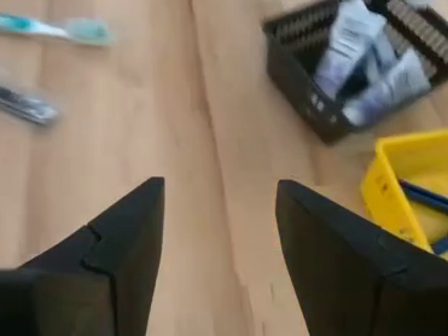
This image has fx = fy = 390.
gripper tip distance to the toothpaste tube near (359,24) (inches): 10.6
